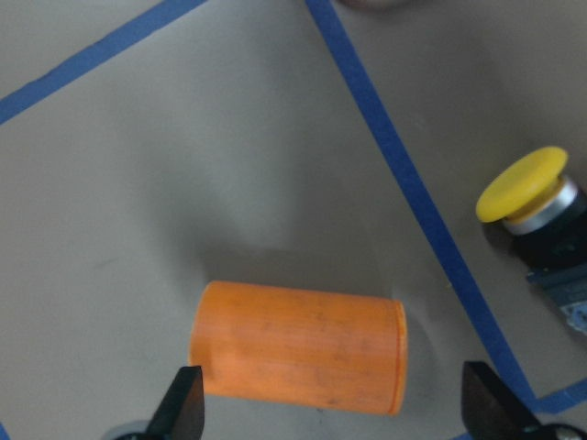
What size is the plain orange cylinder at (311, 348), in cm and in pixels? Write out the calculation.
True size ≈ 8.1 cm
Endpoints: (191, 336), (407, 358)
Apparent size = √((407 - 191)² + (358 - 336)²) = 217 px
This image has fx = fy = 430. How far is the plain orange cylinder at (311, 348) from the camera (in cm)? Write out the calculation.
Depth = focal length · true size / apparent size = 430 · 8.1 / 217 = 16.1 cm
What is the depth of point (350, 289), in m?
0.20
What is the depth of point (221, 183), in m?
0.20
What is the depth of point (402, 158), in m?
0.19
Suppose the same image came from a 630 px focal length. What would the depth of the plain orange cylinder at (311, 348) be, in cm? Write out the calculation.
Depth = focal length · true size / apparent size = 630 · 8.1 / 217 = 23.5 cm
